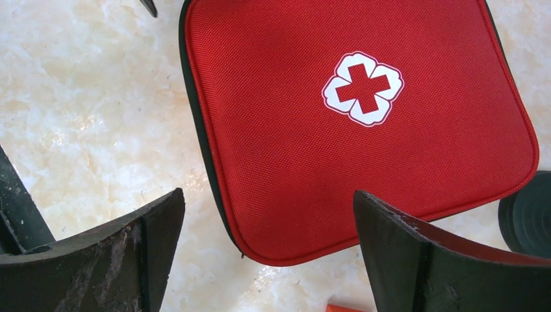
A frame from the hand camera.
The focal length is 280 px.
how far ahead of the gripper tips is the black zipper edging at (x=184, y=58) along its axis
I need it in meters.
0.111 meters ahead.
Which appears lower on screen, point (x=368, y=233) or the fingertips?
In the photo, point (x=368, y=233) appears lower than the fingertips.
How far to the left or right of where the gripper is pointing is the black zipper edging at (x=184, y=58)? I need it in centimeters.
6.4 centimeters left, more or less.
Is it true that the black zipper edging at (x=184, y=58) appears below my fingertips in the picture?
No.
